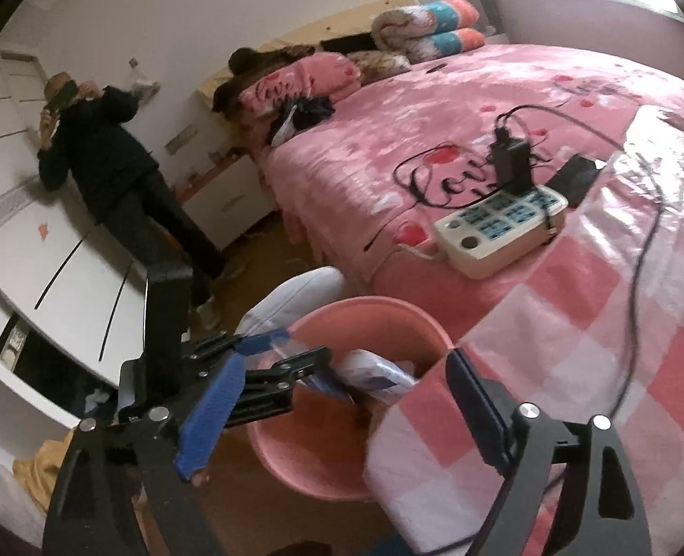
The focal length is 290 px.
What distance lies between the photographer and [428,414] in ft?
0.464

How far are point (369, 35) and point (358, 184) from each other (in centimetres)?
177.8

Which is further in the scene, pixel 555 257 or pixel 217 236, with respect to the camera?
pixel 217 236

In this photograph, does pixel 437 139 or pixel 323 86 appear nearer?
pixel 437 139

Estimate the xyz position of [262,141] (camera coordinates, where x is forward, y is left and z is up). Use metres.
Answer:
(1.308, 0.411, 0.698)

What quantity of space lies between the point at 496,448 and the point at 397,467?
8.6 cm

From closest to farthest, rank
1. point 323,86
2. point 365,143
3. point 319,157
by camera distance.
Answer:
1. point 365,143
2. point 319,157
3. point 323,86

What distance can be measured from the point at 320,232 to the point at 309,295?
25.3 centimetres

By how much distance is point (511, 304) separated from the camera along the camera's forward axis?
0.511 feet

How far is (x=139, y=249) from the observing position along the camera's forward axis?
104.2cm

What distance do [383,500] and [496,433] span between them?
9.5cm

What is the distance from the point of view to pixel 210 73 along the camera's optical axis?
1378 millimetres

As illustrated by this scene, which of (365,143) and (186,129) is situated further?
(186,129)

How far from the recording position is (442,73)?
0.935m

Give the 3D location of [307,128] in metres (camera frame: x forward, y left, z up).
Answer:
(1.130, 0.153, 0.656)

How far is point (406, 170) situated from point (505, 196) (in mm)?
242

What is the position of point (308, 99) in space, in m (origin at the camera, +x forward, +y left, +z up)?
(1.163, 0.166, 0.851)

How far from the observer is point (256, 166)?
1.508 metres

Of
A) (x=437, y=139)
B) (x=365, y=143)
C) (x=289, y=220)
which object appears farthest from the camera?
(x=289, y=220)

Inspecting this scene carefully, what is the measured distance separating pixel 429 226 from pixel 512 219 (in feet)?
0.390

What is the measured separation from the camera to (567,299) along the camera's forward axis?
0.135m

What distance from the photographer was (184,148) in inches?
62.37

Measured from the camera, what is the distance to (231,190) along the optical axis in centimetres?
153.1
